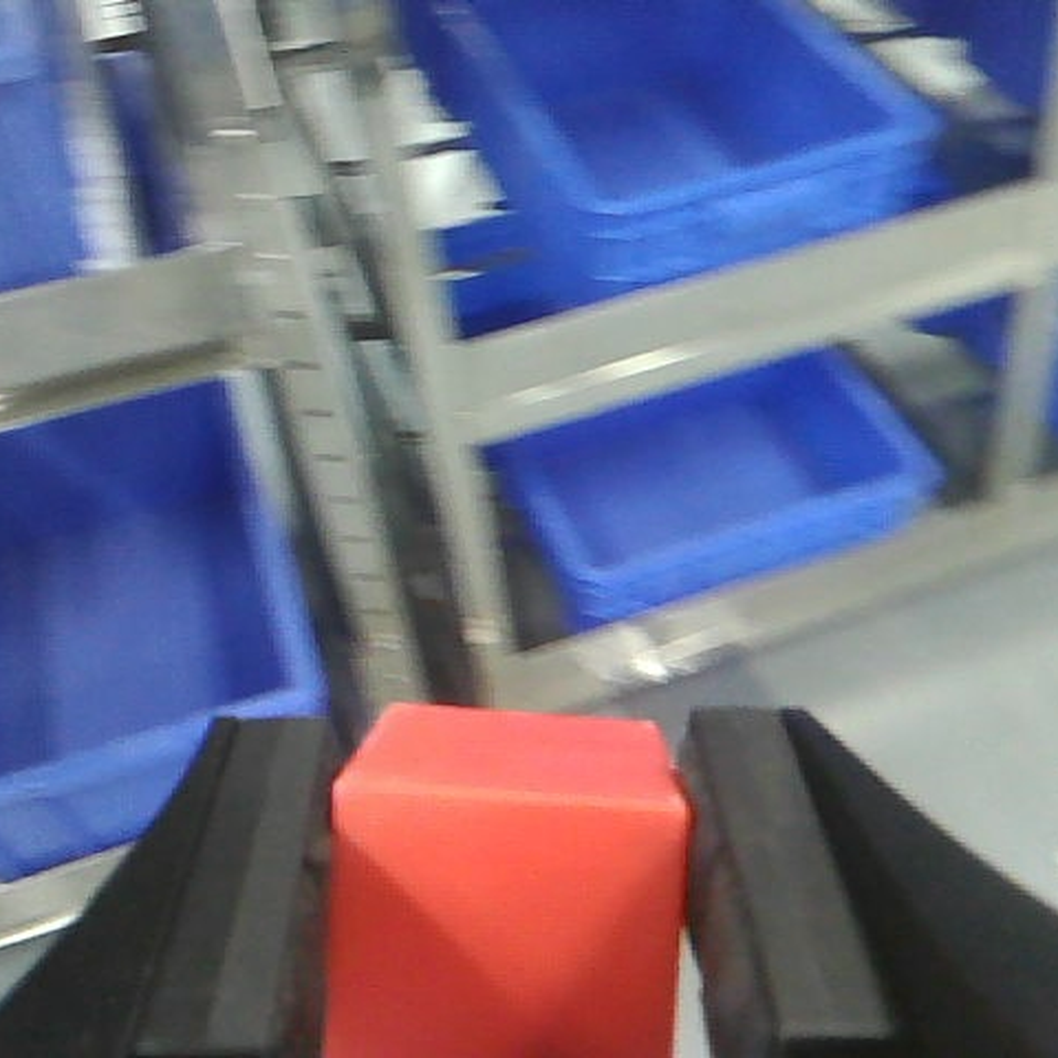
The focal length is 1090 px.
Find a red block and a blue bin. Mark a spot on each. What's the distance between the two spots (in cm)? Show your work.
Red block: at (510, 869), depth ≈ 10.4 cm
Blue bin: at (655, 501), depth ≈ 128.7 cm
Difference in the image plane ≈ 17.9 cm
Depth difference = 128.7 − 10.4 = 118.3 cm
Total distance = √(difference in the image plane² + depth difference²) = √(17.9² + 118.3²) = 119.6 cm
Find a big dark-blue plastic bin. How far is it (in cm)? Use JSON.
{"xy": [102, 594], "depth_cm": 128.1}
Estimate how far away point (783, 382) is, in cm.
139.8
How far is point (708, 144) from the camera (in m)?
1.151
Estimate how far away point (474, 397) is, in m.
0.922
